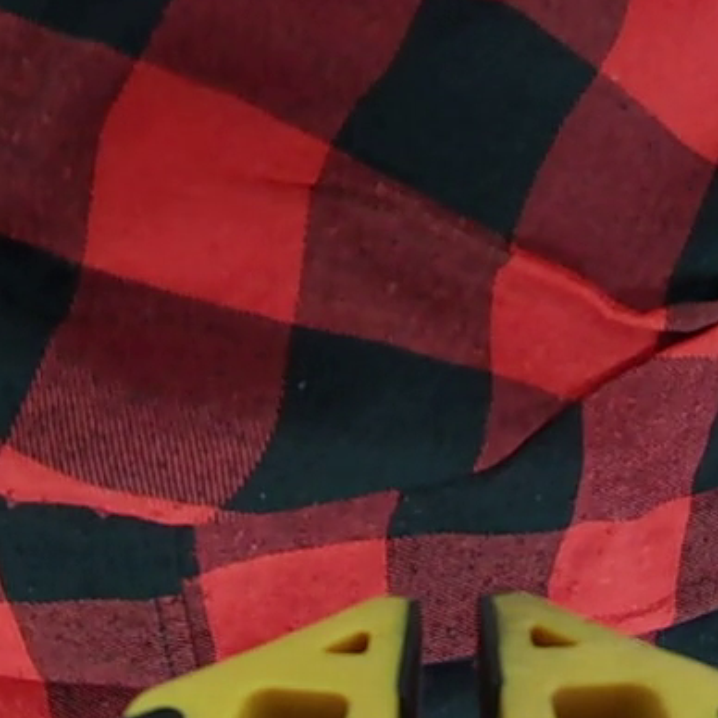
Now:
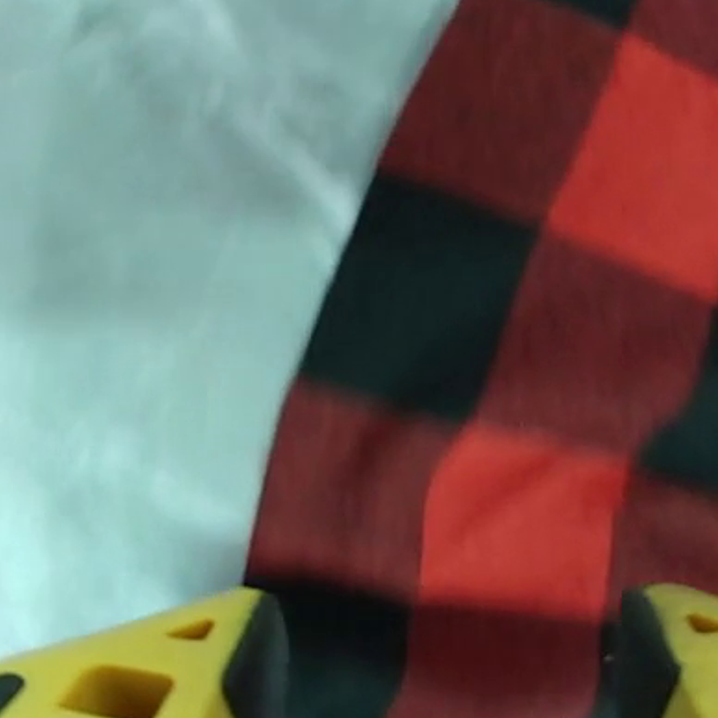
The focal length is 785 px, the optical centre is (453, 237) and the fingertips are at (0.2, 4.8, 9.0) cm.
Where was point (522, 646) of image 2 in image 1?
[193, 337]
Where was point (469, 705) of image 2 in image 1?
[126, 402]
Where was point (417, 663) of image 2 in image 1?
[70, 335]
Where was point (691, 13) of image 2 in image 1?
out of view
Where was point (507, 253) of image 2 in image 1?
out of view
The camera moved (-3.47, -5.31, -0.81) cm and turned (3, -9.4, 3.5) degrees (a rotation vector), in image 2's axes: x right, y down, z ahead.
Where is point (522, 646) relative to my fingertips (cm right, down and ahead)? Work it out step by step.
In image 1: (193, 337)
Lens distortion: too large to triangulate
Estimated depth ~ 13.9 cm
Right of the camera ~ 1.4 cm
Down from the camera ~ 8.1 cm
Offset = (right, down, depth) - fingertips = (1.4, 8.1, 13.9) - (0.2, 4.8, 9.0) = (1.2, 3.3, 4.9) cm
Would the fingertips close on that exact spot? no
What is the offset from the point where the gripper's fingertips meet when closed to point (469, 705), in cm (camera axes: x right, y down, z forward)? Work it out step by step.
In image 1: (126, 402)
Lens distortion: too large to triangulate
Estimated depth ~ 13.0 cm
Right of the camera ~ 0.3 cm
Down from the camera ~ 9.0 cm
Offset = (right, down, depth) - fingertips = (0.3, 9.0, 13.0) - (0.2, 4.8, 9.0) = (0.1, 4.2, 4.0) cm
Would the fingertips close on that exact spot? no
